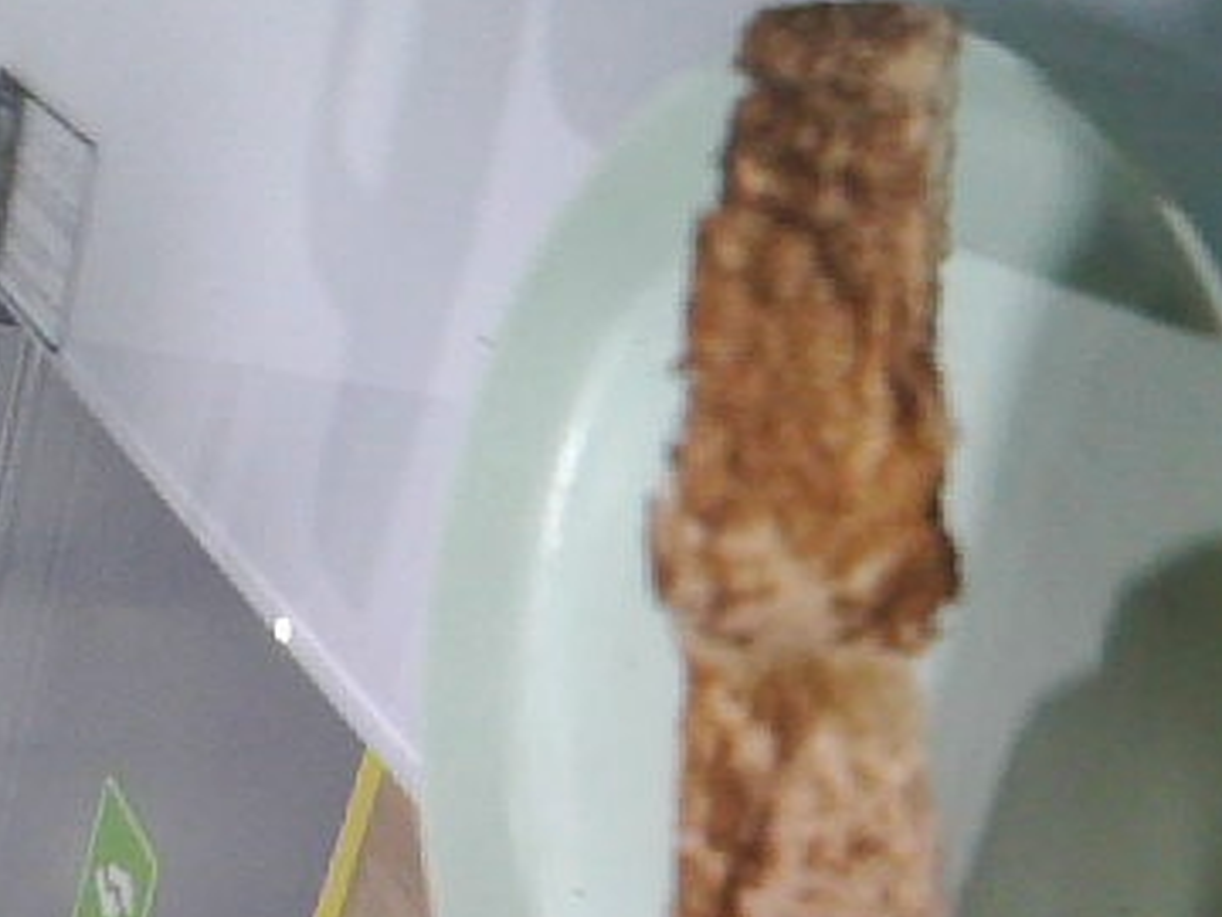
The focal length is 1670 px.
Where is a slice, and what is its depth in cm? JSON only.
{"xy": [812, 528], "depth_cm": 8.0}
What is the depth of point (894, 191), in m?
0.09
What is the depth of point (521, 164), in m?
0.33
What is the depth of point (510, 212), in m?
0.33
